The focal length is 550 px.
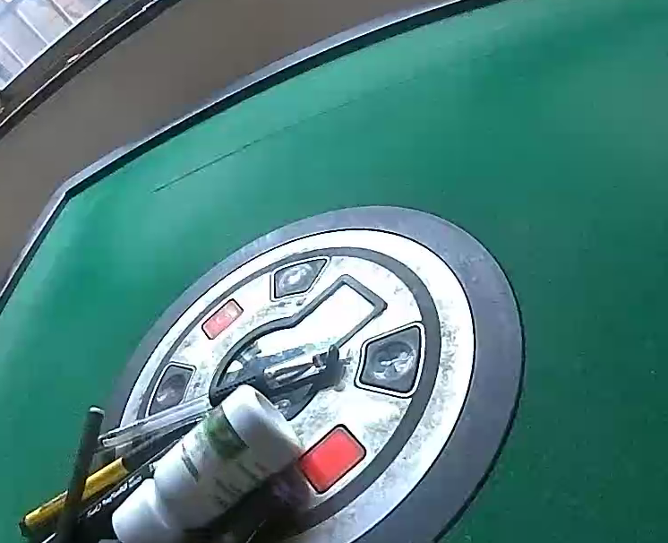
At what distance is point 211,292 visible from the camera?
324mm

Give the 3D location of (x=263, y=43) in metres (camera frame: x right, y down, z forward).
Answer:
(-0.138, -0.516, 1.149)

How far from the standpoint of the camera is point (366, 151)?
0.356m

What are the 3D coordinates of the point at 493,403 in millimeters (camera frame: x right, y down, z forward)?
(57, 44, 185)

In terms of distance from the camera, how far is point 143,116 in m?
1.274

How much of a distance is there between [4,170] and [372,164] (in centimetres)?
142.3

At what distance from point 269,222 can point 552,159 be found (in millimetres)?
176

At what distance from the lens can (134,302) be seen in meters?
0.367

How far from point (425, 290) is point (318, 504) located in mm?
103

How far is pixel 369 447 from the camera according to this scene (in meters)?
0.194

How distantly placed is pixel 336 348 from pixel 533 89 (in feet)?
0.714

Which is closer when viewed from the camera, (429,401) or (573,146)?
(429,401)

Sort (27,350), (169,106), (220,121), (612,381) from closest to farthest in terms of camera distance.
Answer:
(612,381), (27,350), (220,121), (169,106)

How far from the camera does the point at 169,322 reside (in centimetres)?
32.3

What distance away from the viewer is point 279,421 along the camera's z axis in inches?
7.47

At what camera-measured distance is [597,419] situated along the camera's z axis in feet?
0.532

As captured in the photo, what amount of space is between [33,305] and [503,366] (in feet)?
1.495

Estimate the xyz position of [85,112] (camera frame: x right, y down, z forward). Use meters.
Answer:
(-0.606, -0.436, 1.266)

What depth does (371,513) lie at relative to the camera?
17.4 centimetres

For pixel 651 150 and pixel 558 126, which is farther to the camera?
pixel 558 126

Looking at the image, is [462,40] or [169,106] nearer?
[462,40]

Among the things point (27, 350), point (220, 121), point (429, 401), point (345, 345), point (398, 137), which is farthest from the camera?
point (220, 121)

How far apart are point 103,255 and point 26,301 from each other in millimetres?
123
